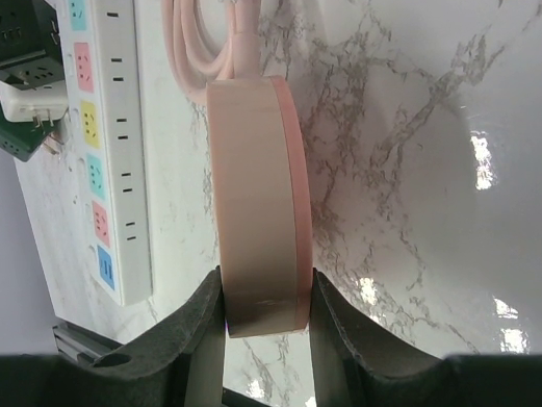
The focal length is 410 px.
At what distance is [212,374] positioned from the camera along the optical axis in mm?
107

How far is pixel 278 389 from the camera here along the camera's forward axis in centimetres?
24.8

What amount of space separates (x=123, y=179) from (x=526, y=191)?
0.277 m

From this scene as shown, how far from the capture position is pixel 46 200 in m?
0.623

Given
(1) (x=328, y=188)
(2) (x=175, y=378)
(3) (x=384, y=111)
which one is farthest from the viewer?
(1) (x=328, y=188)

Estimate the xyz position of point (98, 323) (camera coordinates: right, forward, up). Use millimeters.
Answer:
(-234, 543, -162)

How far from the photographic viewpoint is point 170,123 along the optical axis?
0.286 metres

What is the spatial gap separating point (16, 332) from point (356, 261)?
82.7 cm

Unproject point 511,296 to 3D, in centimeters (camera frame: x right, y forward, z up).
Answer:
(8.1, 13.3, -3.1)

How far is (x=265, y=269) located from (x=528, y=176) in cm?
8.5

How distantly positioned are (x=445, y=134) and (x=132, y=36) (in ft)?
0.781

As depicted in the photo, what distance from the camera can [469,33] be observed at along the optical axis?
12.9cm

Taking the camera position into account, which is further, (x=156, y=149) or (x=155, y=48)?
(x=156, y=149)

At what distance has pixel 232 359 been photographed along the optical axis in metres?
0.285

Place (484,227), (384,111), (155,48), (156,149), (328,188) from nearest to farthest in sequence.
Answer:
(484,227) < (384,111) < (328,188) < (155,48) < (156,149)

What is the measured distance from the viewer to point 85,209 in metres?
0.373

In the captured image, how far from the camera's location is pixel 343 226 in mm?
184

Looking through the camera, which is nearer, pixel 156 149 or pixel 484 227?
pixel 484 227

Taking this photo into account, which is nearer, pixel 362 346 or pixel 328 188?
pixel 362 346

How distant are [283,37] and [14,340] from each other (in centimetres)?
84.0

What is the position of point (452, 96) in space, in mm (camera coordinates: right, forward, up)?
(61, 137, 36)

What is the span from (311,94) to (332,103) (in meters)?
0.013

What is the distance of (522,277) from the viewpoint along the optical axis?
0.424ft
